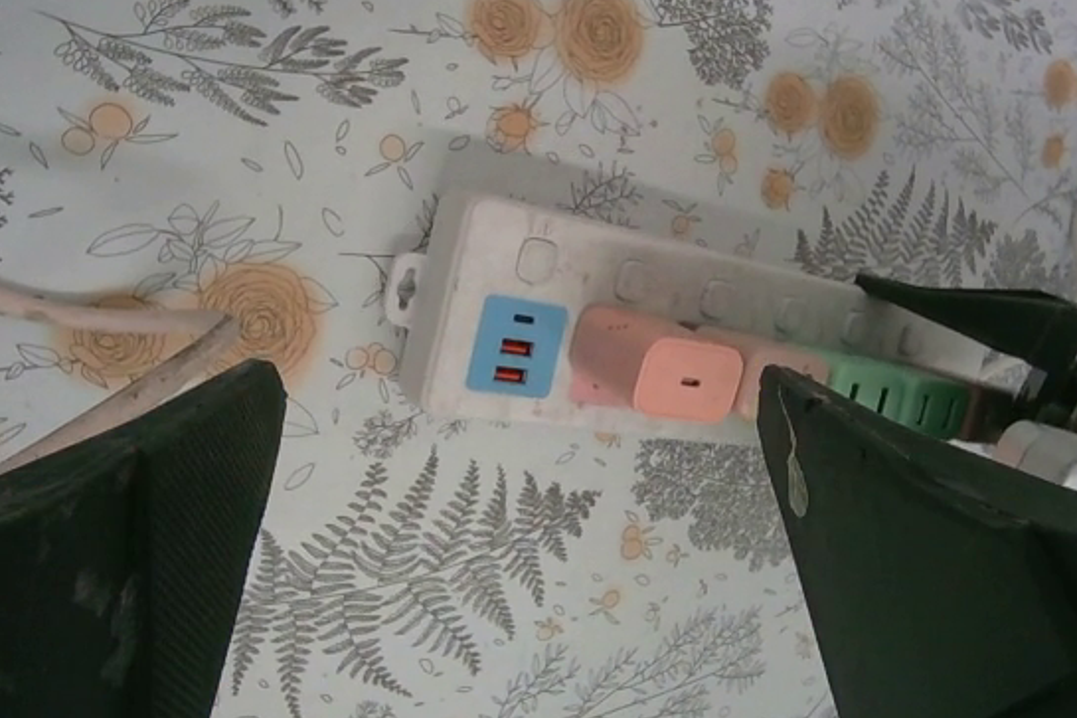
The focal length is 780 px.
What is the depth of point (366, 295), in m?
0.278
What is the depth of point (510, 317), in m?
0.270
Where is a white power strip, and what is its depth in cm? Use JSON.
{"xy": [493, 244], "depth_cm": 26.4}
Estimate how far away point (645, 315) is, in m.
0.275
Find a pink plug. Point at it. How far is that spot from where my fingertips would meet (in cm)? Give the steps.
Where the fingertips would meet: at (516, 378), depth ≈ 14.9 cm
Pink plug: at (633, 359), depth ≈ 25.0 cm
Forward = object depth - fingertip depth = 25.0 - 14.9 = 10.1 cm
Right of the fingertips ≈ 3.8 cm
Down from the fingertips ≈ 0.7 cm
Total distance = sqrt(forward^2 + right^2 + down^2) = sqrt(10.1^2 + 3.8^2 + 0.7^2) = 10.8 cm
